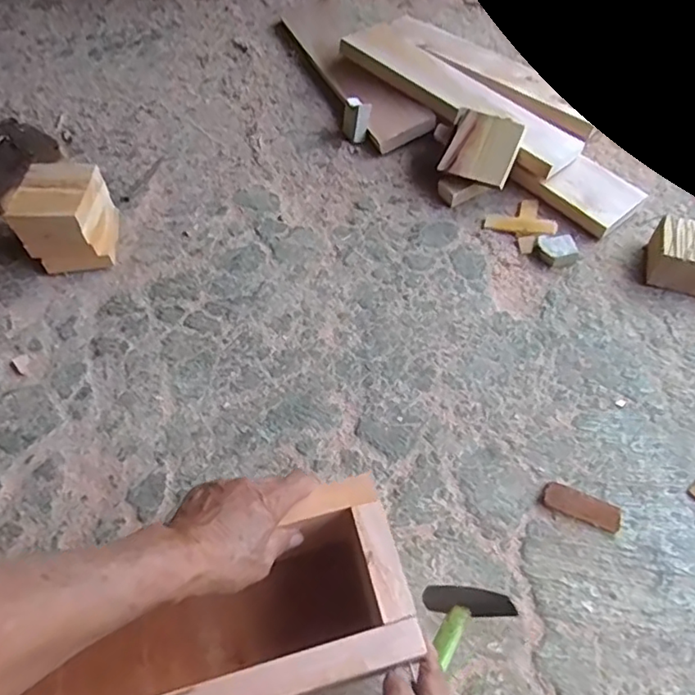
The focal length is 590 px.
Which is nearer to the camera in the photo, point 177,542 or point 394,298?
point 177,542

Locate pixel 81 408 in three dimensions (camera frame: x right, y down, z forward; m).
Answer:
(-0.346, 0.079, 0.764)

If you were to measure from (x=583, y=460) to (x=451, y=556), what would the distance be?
0.690 ft

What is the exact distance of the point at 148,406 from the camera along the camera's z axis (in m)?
0.764

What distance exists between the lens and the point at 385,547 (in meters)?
0.494

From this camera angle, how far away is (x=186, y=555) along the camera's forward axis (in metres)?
0.407

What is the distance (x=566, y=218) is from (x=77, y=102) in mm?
930

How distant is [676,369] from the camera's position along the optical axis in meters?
0.806

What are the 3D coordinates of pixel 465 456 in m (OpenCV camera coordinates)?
(0.147, 0.135, 0.733)

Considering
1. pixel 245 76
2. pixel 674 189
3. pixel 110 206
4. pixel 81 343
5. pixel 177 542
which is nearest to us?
pixel 177 542

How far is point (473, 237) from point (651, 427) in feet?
1.283

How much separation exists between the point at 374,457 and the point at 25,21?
1.268 m

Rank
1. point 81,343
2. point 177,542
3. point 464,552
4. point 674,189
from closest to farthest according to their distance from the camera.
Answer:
point 177,542
point 464,552
point 81,343
point 674,189

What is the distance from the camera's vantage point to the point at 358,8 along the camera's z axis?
131.6cm

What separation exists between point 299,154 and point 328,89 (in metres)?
0.181

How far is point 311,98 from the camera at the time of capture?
1154 mm

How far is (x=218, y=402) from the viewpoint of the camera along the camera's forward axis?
0.770 m

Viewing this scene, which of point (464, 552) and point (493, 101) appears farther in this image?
point (493, 101)

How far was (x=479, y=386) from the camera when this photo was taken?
0.790 meters

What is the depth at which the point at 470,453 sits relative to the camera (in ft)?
2.416

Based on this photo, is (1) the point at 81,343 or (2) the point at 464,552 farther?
(1) the point at 81,343

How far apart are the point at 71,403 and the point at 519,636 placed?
607mm

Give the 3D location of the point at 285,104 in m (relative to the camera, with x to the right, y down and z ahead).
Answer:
(-0.120, -0.472, 1.142)
